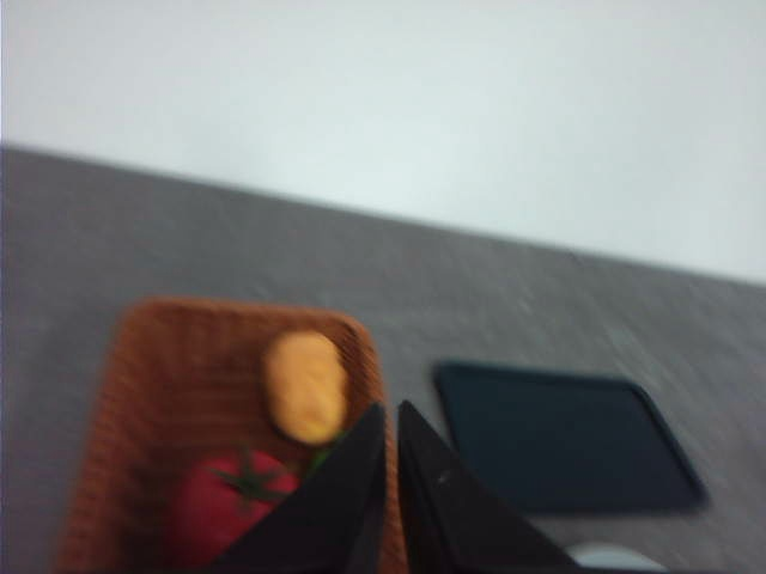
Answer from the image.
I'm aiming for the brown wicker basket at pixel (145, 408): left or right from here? From what I can see, left.
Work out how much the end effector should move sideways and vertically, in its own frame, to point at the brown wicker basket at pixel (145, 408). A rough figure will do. Move the gripper 18 centimetres to the left and 15 centimetres down.
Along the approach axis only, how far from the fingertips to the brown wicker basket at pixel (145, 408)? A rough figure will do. About 23 centimetres, forward only.
